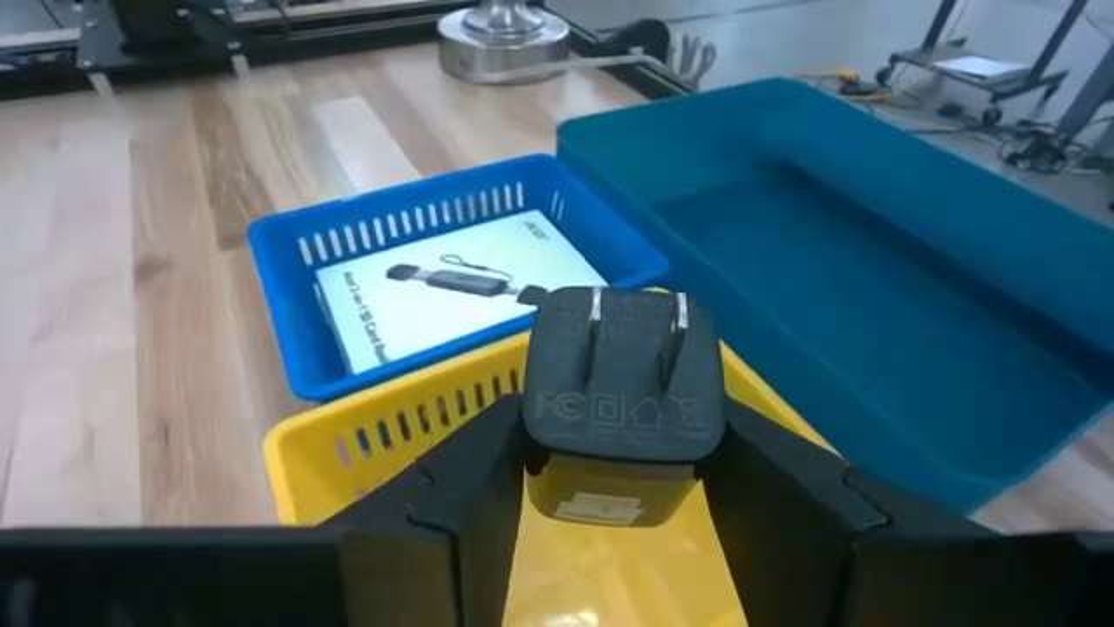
1. Need the black charger seen at (624, 366)'s length. I need it in inches. Leave out the unit.
2
2. Confirm or deny: the black charger seen at (624, 366) is wider than 3 inches. Yes or no?
No
3. The black charger seen at (624, 366) and the yellow tray: which one is nearer to the camera?
black charger
